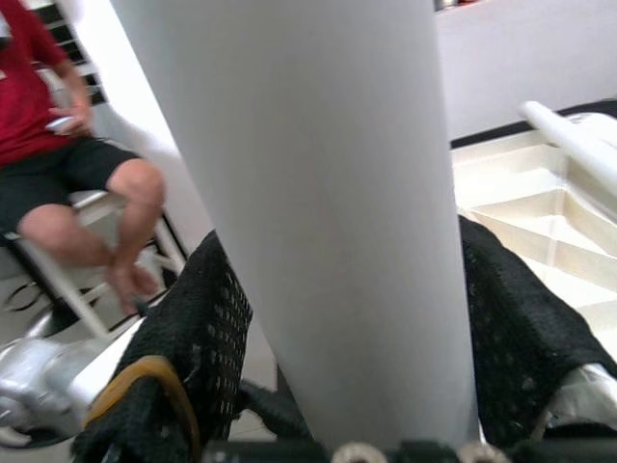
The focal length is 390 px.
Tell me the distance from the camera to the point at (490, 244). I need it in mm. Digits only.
72
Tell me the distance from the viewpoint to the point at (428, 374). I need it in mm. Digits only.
60
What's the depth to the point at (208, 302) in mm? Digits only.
66
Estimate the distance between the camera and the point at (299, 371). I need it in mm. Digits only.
65
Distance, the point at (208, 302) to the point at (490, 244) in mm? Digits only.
52
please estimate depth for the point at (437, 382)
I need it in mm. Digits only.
61
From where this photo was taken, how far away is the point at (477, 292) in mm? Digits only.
68
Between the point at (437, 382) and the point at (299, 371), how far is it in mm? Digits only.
22
